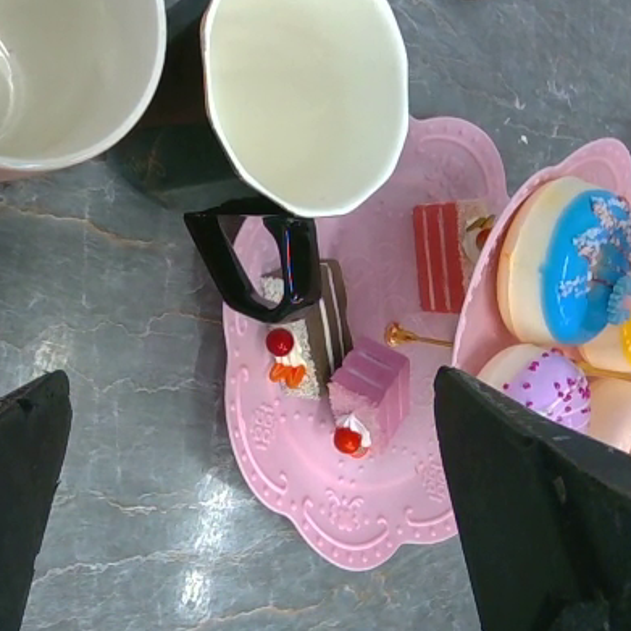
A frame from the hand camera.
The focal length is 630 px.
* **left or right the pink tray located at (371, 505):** right
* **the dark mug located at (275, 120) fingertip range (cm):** 14
